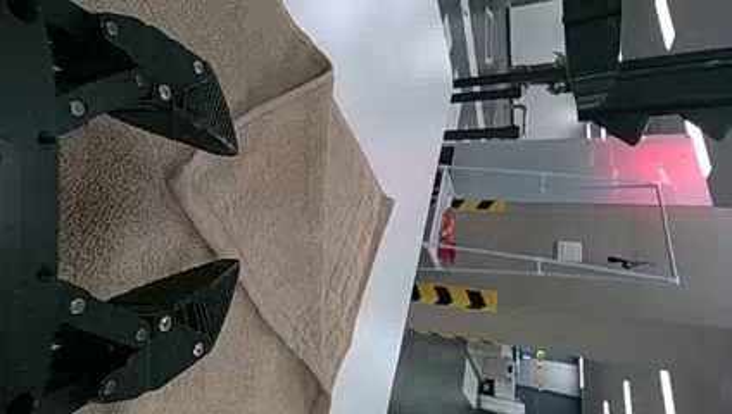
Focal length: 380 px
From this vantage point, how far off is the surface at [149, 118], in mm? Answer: The depth is 148 mm.
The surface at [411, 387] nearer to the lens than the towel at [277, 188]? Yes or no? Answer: no
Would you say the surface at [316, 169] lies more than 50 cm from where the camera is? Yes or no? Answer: no
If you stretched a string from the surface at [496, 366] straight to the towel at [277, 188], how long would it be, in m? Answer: About 8.583 m apart.
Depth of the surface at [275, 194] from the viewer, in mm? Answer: Somewhere near 276 mm.
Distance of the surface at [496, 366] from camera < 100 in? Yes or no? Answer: no
